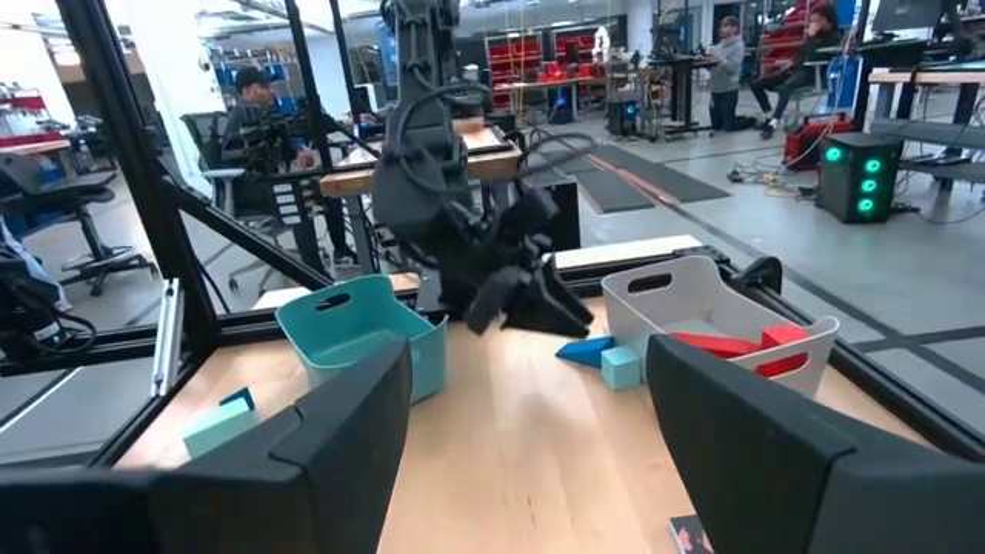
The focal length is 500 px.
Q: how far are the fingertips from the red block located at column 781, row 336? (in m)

0.410

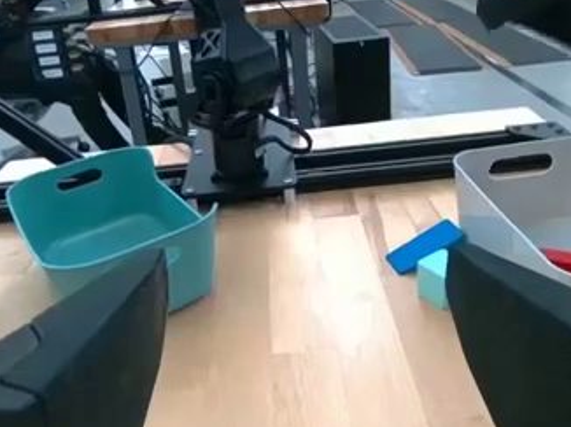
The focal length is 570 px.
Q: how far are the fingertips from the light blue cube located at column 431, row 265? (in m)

0.353

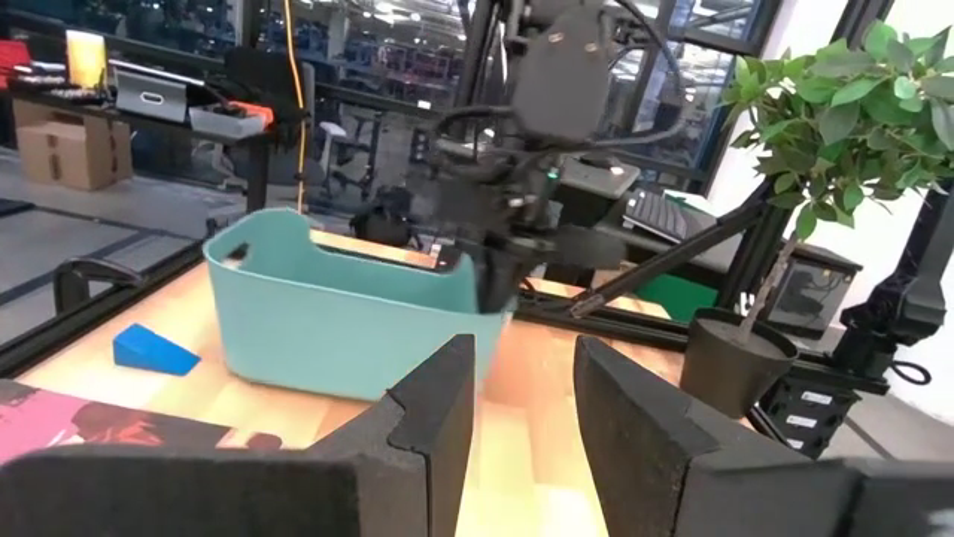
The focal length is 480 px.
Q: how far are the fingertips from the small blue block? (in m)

0.442

